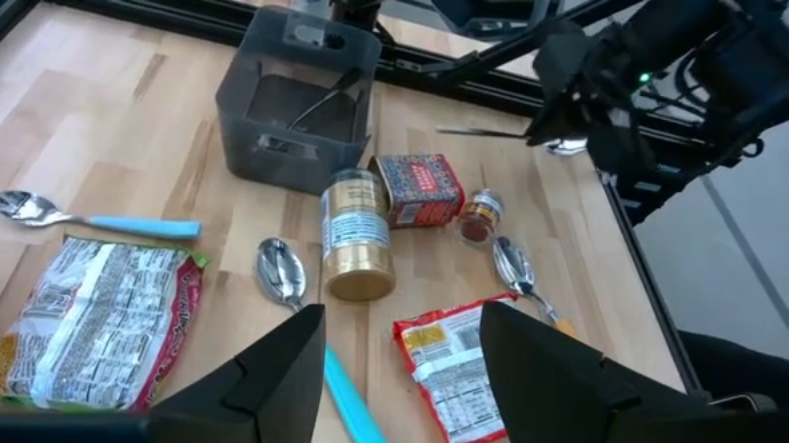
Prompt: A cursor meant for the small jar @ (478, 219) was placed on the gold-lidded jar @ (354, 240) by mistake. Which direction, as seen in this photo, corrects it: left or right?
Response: right

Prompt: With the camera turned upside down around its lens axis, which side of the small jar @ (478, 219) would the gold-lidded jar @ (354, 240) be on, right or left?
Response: right

